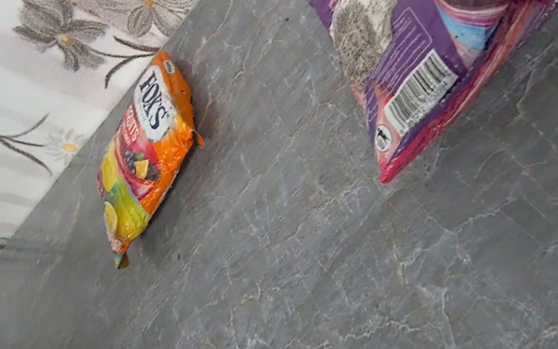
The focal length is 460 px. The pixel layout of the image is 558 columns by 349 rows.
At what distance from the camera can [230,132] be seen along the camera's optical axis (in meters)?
0.361

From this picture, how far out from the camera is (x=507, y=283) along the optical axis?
0.189 m

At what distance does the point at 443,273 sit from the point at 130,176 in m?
0.274

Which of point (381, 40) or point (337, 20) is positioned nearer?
point (381, 40)

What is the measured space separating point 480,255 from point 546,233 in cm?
2.9

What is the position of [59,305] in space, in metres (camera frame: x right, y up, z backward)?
(-0.246, -0.137, -0.556)

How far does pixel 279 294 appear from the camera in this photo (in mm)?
288

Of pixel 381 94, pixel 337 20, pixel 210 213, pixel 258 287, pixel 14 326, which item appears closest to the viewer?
pixel 381 94

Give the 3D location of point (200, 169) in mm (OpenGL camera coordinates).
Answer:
(-62, 5, -384)

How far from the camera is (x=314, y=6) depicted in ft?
0.941

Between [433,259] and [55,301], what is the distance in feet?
1.618

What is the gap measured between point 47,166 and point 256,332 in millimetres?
518

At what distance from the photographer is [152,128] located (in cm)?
38.4

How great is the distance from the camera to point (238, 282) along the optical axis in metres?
0.320

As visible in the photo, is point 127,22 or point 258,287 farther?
point 127,22

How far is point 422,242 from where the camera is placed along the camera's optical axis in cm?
22.2

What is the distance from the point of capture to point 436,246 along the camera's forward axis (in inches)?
8.49

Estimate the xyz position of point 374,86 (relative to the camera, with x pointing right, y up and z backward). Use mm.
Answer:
(48, 41, -224)

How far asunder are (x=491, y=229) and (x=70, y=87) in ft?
1.692

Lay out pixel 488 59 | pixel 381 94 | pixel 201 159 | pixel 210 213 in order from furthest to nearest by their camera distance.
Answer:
1. pixel 201 159
2. pixel 210 213
3. pixel 381 94
4. pixel 488 59

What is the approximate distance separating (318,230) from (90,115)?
443 millimetres

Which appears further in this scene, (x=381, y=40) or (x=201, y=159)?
(x=201, y=159)

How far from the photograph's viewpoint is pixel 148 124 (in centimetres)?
38.8
